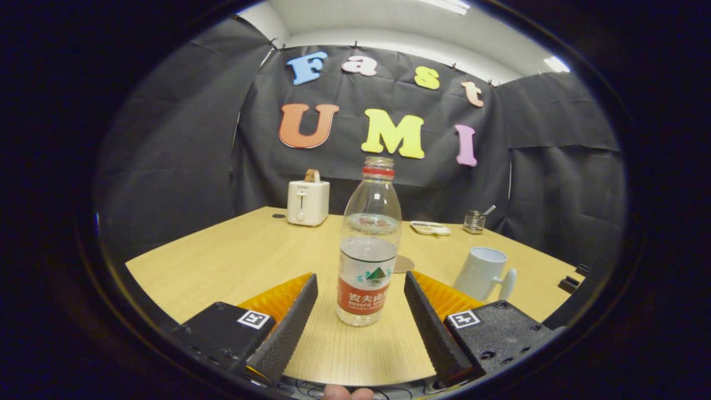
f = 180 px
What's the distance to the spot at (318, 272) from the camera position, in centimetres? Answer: 30.7
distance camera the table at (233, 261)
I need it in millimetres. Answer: 276
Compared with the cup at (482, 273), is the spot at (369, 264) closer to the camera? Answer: Yes
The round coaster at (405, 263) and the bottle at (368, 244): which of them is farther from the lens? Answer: round coaster
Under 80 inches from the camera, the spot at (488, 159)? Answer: Yes
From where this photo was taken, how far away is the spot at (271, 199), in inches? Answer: 32.4
